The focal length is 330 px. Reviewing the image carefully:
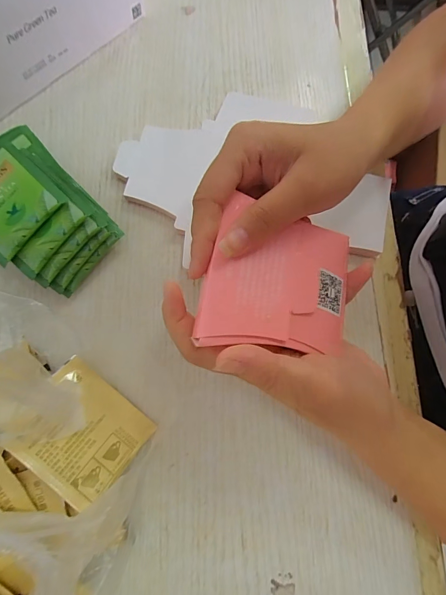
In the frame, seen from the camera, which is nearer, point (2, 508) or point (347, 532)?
point (2, 508)

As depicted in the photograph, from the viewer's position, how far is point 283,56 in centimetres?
30.5

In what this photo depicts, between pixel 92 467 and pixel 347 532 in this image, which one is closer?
pixel 92 467

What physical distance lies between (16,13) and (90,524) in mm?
322

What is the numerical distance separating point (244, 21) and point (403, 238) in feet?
0.865

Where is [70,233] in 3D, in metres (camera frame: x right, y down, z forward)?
(-0.106, -0.044, 0.222)

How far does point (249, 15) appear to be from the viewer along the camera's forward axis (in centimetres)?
31.2

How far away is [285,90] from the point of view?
11.64 inches

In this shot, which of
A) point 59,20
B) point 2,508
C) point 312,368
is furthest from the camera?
point 59,20

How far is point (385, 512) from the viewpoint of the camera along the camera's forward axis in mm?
230

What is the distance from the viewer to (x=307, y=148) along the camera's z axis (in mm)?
166

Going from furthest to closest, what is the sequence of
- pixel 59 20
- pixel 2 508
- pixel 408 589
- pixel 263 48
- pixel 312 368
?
1. pixel 263 48
2. pixel 59 20
3. pixel 408 589
4. pixel 2 508
5. pixel 312 368

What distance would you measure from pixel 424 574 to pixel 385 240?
233mm

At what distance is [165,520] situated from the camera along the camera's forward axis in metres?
0.219

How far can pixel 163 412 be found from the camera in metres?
0.234

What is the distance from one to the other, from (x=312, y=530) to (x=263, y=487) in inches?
1.64

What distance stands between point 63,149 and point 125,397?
0.687 ft

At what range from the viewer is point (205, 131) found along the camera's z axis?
0.270 meters

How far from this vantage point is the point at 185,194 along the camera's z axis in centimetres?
25.7

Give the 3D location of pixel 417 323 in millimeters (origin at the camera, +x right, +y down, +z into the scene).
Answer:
(187, 25, 326)

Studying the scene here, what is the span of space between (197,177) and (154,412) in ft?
0.595

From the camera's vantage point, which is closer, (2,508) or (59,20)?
(2,508)

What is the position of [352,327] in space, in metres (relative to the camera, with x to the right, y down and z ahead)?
(0.099, 0.023, 0.257)
